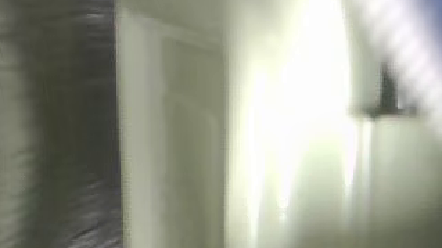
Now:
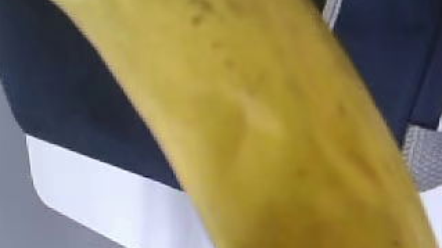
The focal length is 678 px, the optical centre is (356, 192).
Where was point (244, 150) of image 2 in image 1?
moved
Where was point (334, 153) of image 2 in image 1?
moved
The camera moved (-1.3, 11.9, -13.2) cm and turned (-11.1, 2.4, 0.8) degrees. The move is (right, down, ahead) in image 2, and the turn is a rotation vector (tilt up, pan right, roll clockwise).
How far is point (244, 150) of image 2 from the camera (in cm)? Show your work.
Same point in image 1: it moved, so can't triangulate
Depth by eye ≈ 9.6 cm
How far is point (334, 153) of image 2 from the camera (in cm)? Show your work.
Same point in image 1: it moved, so can't triangulate
Depth by eye ≈ 9.6 cm
